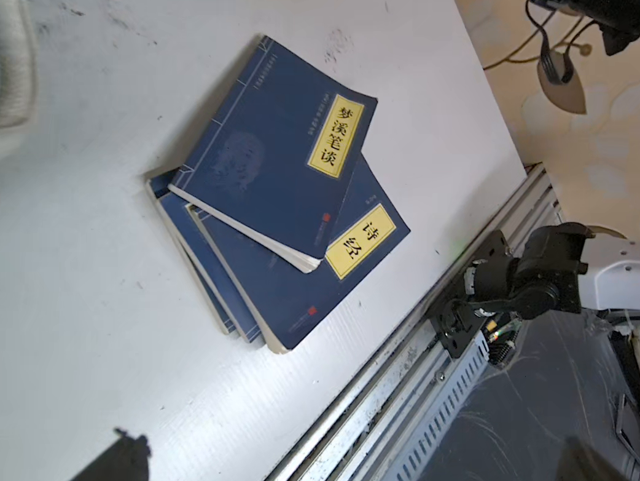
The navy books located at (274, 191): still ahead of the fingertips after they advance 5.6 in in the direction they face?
yes
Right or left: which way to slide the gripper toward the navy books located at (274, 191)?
left
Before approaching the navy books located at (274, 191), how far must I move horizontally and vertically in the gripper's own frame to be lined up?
2.5 in to the left, 1.6 in down
